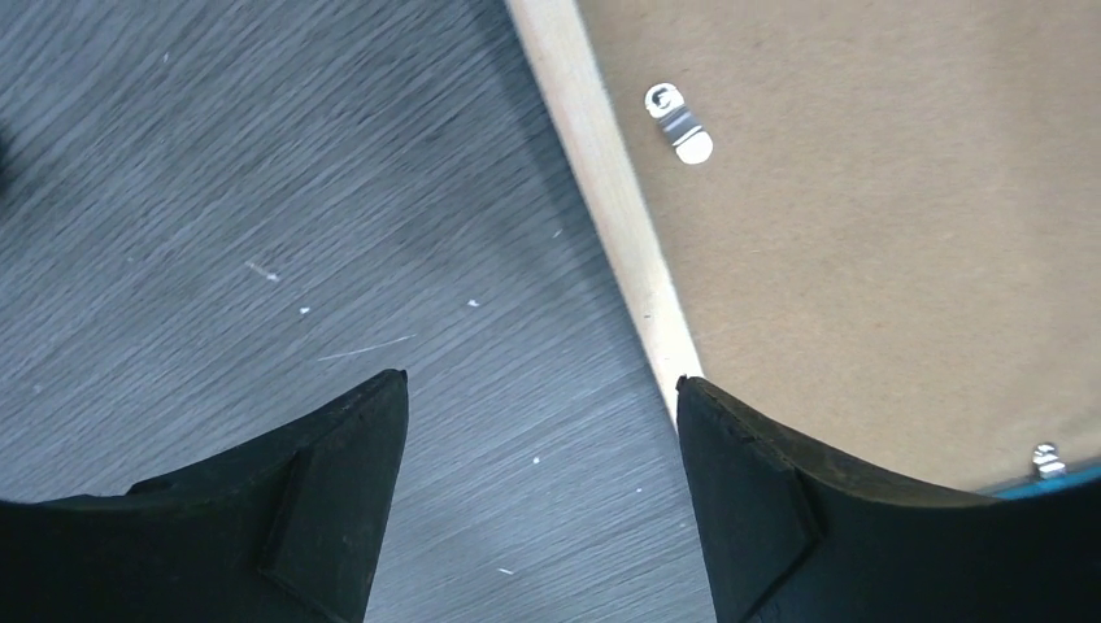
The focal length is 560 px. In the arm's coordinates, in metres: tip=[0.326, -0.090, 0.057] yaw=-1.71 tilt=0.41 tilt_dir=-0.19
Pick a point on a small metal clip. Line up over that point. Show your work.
Small metal clip: at (690, 139)
Going straight down, the gripper lands at: (540, 311)
Offset right in the picture ≈ 0.042 m
Offset up in the picture ≈ 0.057 m
Picture right, in the arm's axes = (cos(yaw), sin(yaw)) = (cos(-1.71), sin(-1.71)) = (-0.139, -0.990)
Picture up, in the arm's axes = (-sin(yaw), cos(yaw)) = (0.990, -0.139)
Move = offset right × picture right + offset up × picture up = 0.042 × (-0.139, -0.990) + 0.057 × (0.990, -0.139) = (0.051, -0.050) m
Target = tip + move = (0.326, -0.090) + (0.051, -0.050) = (0.377, -0.140) m
Distance to move = √(0.051² + (-0.050)²) = 0.071 m
Already lined up (within 0.02 m)? 0.071 ≥ 0.02, so no
